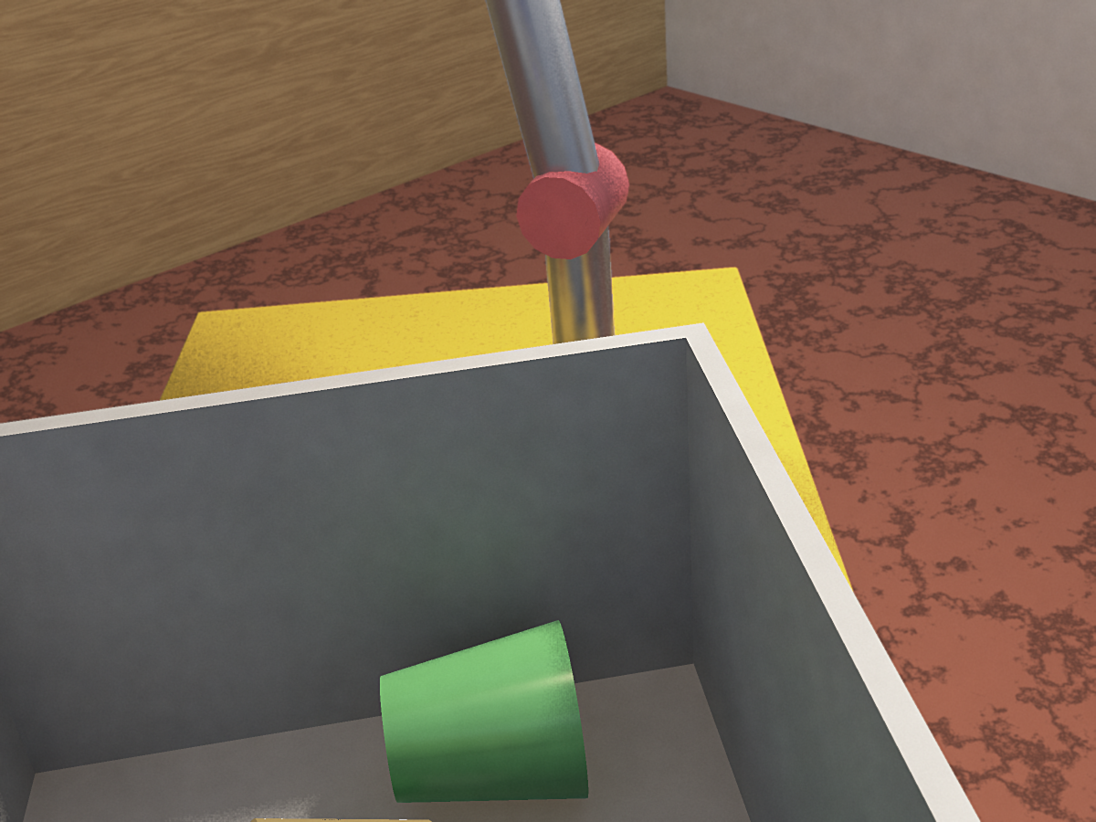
Q: What's the range from the camera to the cup at [487, 723]?
A: 61.3 cm.
Q: For the spot at [728, 744] and the spot at [359, 162], whose distance to the camera is larger?
A: The spot at [359, 162].
Q: Is the separation between the spot at [348, 363] and the camera under 70 cm? True or false?
A: False.
Q: Report the point-to-point distance between the cup at [487, 723] and the spot at [651, 445].
A: 16.2 cm.
